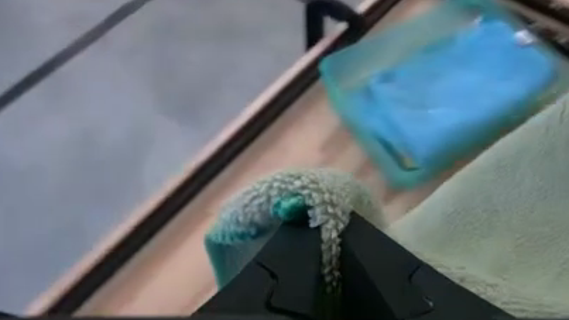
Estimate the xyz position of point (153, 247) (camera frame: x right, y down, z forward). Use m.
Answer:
(-0.153, 0.102, 0.538)

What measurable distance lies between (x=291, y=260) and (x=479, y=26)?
58.9 centimetres

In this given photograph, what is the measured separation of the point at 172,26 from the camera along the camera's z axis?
75.64 inches

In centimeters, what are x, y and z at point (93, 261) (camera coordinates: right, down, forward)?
(-21.4, 11.4, 51.8)

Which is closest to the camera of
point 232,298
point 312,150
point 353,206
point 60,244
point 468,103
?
point 232,298

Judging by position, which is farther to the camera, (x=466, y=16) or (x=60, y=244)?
(x=60, y=244)

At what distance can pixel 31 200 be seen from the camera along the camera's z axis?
156.9 centimetres

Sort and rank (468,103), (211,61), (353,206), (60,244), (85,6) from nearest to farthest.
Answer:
(353,206), (468,103), (60,244), (211,61), (85,6)

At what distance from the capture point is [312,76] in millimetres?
633

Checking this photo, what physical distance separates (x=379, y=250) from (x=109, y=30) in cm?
208.8

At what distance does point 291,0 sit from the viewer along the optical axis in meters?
1.93

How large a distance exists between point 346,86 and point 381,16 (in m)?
0.16

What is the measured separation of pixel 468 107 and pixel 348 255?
0.49 m

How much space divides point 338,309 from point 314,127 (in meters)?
0.52

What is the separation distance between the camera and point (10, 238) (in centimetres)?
150.3

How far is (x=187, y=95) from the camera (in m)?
1.73

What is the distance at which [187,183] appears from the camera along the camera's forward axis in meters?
0.56

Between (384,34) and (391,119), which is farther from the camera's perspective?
(384,34)

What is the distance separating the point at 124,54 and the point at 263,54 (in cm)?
57.5

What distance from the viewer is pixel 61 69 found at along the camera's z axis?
1850 millimetres

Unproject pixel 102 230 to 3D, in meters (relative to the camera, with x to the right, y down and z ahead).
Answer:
(-0.590, 0.229, 1.493)

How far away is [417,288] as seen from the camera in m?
0.07

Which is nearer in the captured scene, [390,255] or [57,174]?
[390,255]
